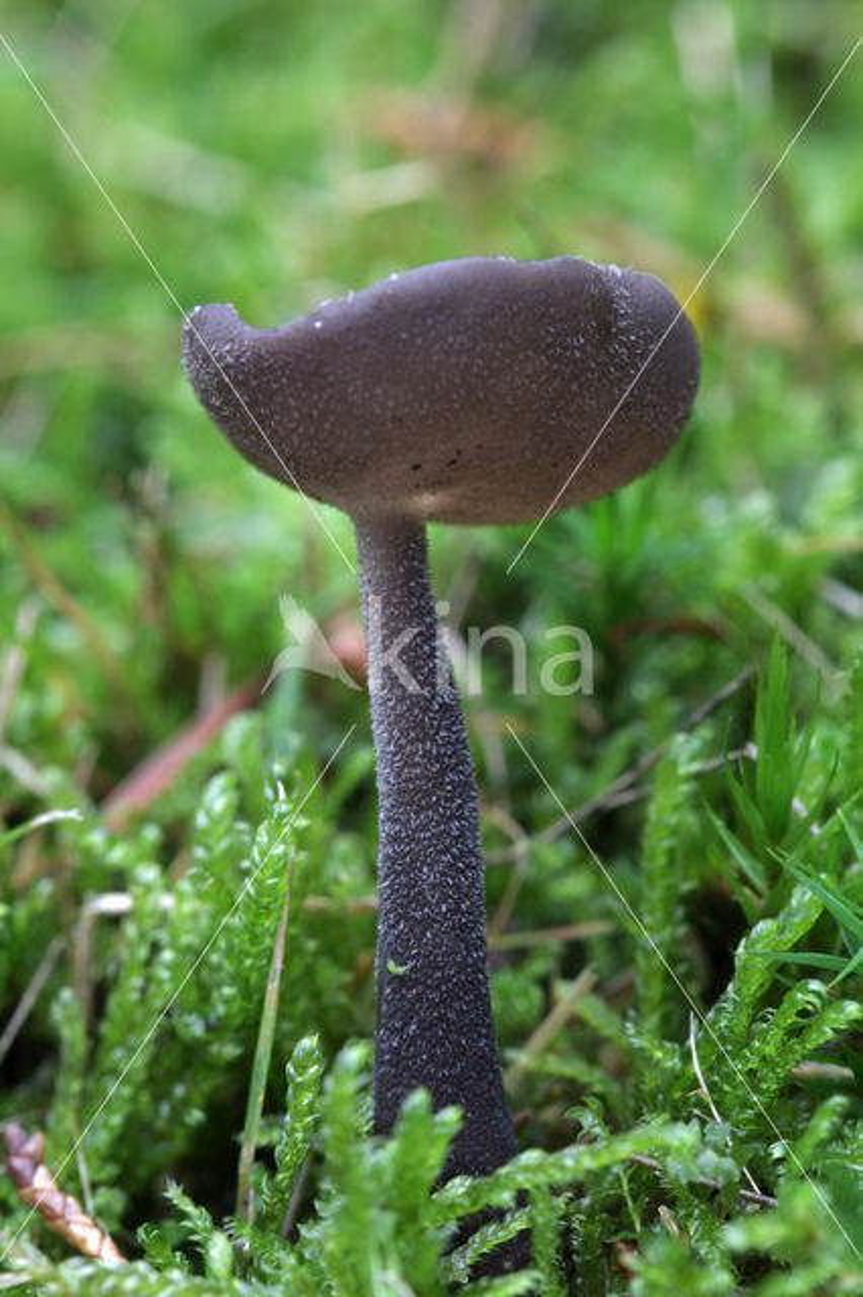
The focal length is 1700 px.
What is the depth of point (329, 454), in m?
0.084
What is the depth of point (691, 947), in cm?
10.8
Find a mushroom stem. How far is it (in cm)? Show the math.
Location: (424, 864)
Edge pixels: (394, 517), (454, 1174)
Span in pixels = sqrt((454 - 394)**2 + (1174 - 517)**2) = 660 px
Real span ~ 3.5 cm
Distance from the camera = focal length * real span / span in pixels = 1700 * 3.5 / 660 = 9.0 cm
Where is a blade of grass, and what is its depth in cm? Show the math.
Location: (264, 1056)
Edge pixels: (240, 1218), (292, 854)
Span in pixels = sqrt((292 - 240)**2 + (1218 - 854)**2) = 368 px
Real span ~ 2.0 cm
Distance from the camera = focal length * real span / span in pixels = 1700 * 2.0 / 368 = 9.2 cm
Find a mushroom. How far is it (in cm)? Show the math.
Location: (396, 469)
Edge pixels: (444, 1174), (468, 258)
Span in pixels = sqrt((468 - 444)**2 + (1174 - 258)**2) = 916 px
Real span ~ 4.7 cm
Distance from the camera = focal length * real span / span in pixels = 1700 * 4.7 / 916 = 8.7 cm
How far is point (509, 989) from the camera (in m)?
0.107
